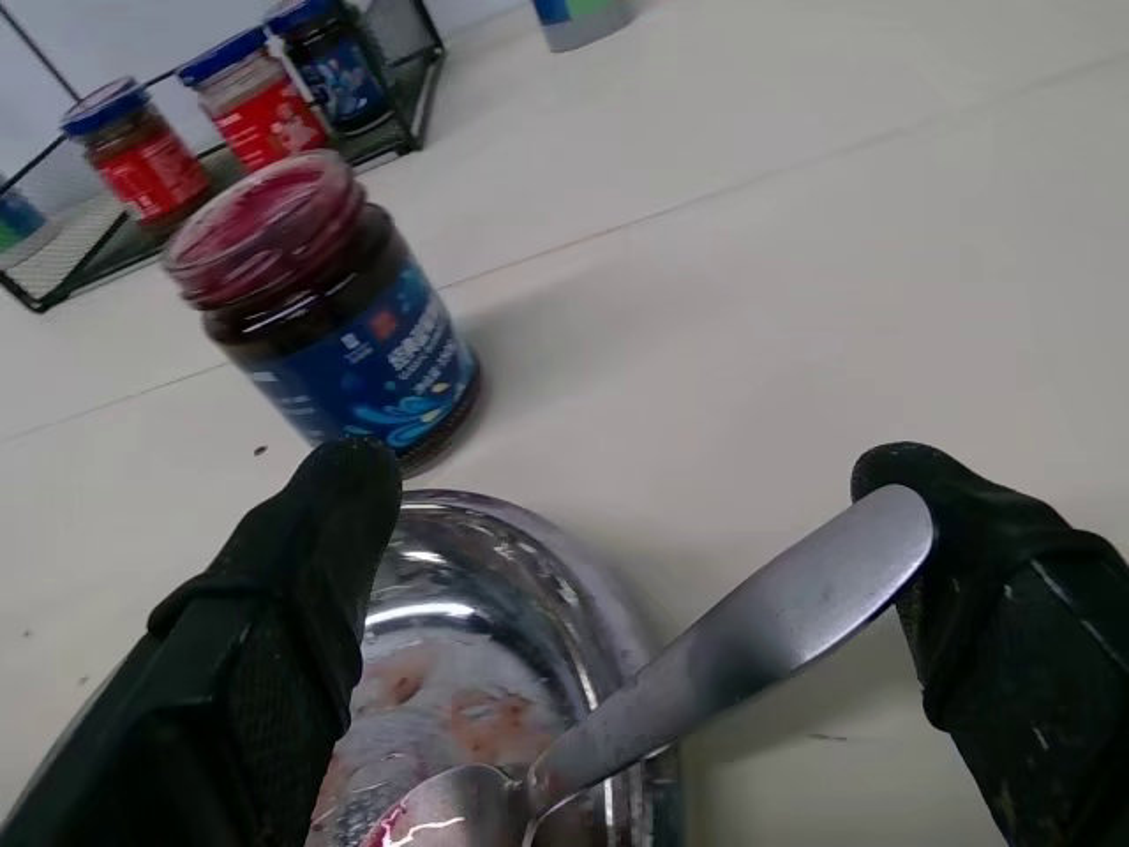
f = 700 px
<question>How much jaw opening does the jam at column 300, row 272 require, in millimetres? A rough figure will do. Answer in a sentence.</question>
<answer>I'd estimate 54 millimetres.</answer>
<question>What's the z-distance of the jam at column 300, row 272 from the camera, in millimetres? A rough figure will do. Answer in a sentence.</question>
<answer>The depth is 168 millimetres.</answer>
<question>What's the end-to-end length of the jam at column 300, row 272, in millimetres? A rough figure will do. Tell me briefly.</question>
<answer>Best guess, 94 millimetres.</answer>
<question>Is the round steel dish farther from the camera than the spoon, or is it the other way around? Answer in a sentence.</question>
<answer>The farther one is the round steel dish.</answer>
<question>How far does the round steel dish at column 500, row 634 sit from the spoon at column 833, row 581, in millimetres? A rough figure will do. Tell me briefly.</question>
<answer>Approximately 91 millimetres.</answer>
